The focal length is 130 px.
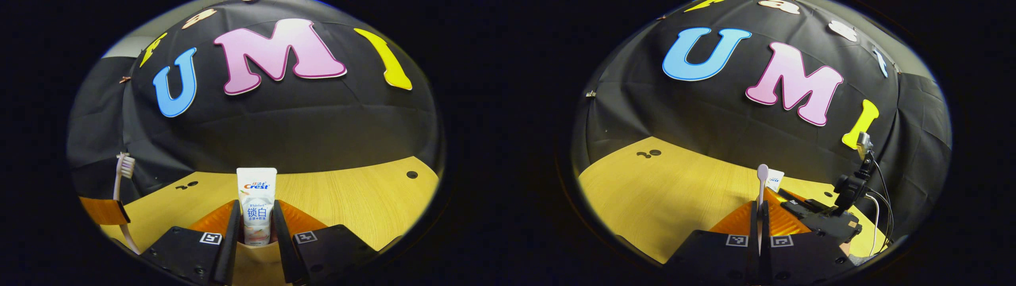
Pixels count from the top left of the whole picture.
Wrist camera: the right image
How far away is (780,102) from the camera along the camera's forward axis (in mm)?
437

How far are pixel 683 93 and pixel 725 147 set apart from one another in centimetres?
31.0

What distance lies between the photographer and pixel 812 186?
58.1cm

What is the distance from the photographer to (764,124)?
0.472 m

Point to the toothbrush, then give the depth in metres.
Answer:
(762, 178), 0.143 metres

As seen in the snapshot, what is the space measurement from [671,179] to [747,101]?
38.7cm

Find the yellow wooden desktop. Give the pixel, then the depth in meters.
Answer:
(667, 191), 0.246 meters

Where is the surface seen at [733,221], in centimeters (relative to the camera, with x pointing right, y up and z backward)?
(-2.5, -7.5, -9.1)

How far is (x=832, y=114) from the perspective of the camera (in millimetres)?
470

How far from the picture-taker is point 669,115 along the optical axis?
0.406 metres

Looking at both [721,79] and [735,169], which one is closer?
[721,79]

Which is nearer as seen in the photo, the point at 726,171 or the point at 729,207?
the point at 729,207

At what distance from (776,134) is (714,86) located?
12.30 inches

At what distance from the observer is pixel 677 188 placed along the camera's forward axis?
0.915 feet

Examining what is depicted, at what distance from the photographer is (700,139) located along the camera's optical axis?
1.580 ft

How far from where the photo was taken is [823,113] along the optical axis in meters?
0.466

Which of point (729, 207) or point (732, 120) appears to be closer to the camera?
point (729, 207)

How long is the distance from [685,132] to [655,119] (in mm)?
173

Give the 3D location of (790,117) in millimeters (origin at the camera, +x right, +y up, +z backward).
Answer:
(110, 121, -468)
